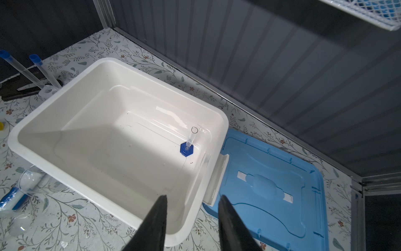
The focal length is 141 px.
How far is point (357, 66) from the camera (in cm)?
31.1
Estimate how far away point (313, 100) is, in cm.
41.0
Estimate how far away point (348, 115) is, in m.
0.384
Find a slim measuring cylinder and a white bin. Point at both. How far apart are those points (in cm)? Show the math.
Slim measuring cylinder: at (189, 140), depth: about 36.1 cm
White bin: at (66, 88), depth: about 27.7 cm
Gap in the image plane: about 26.2 cm
Depth gap = 36.1 - 27.7 = 8.4 cm
Straight-line distance = sqrt(gap in the image plane^2 + depth gap^2) = sqrt(26.2^2 + 8.4^2) = 27.5 cm
